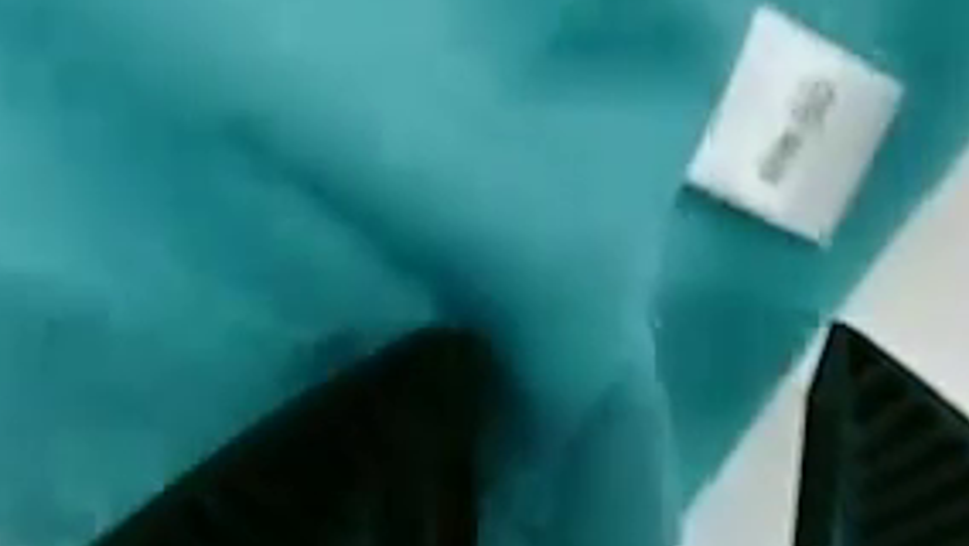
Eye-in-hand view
the white label distance to camera - 12.9 centimetres
the white label width - 1.4 centimetres
